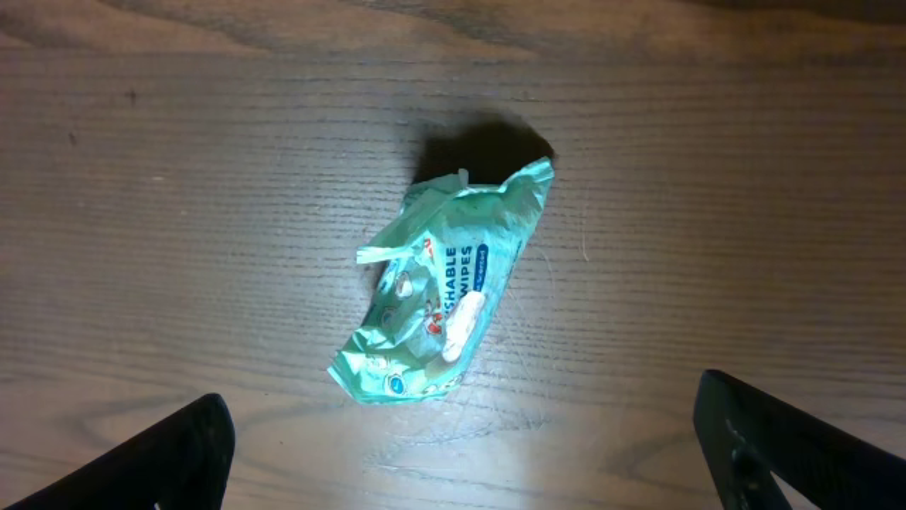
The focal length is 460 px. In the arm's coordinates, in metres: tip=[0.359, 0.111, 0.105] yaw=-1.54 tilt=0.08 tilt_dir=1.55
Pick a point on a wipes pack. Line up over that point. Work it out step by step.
Wipes pack: pixel (446, 289)
Where the gripper would land: (466, 270)
Error right in the picture ≈ -0.006 m
Error up in the picture ≈ -0.007 m
Picture right, in the arm's axes = (cos(yaw), sin(yaw)) = (cos(-1.54), sin(-1.54)) = (0.031, -1.000)
Picture up, in the arm's axes = (-sin(yaw), cos(yaw)) = (1.000, 0.031)
Move = error right × picture right + error up × picture up = -0.006 × (0.031, -1.000) + (-0.007) × (1.000, 0.031) = (-0.007, 0.006) m
Goal = tip + move = (0.359, 0.111) + (-0.007, 0.006) = (0.352, 0.117) m
Length of the move = √((-0.007)² + 0.006²) = 0.009 m
Lined up before the move (within 0.02 m)? 0.009 < 0.02, so yes
